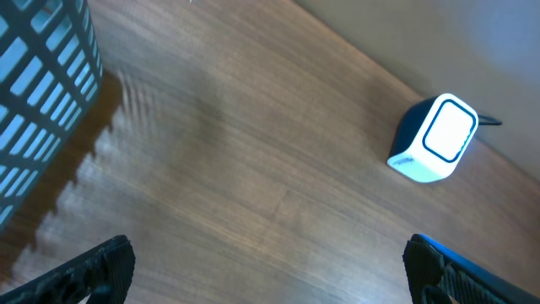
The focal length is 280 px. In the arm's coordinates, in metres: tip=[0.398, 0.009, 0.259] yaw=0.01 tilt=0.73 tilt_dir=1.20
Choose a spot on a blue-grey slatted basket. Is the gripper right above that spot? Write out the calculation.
Blue-grey slatted basket: pixel (51, 68)
Where the gripper would land: (201, 220)
Gap right in the picture ≈ -0.128 m
Gap up in the picture ≈ 0.115 m
Picture right, in the arm's axes = (cos(yaw), sin(yaw)) = (cos(0.01), sin(0.01)) = (1.000, 0.010)
Picture up, in the arm's axes = (-sin(yaw), cos(yaw)) = (-0.010, 1.000)
Move = gap right × picture right + gap up × picture up = -0.128 × (1.000, 0.010) + 0.115 × (-0.010, 1.000) = (-0.129, 0.114) m
Target = tip + move = (0.398, 0.009) + (-0.129, 0.114) = (0.269, 0.123) m
Length of the move = √((-0.129)² + 0.114²) = 0.172 m
Lined up (within 0.02 m)? 0.172 ≥ 0.02, so no
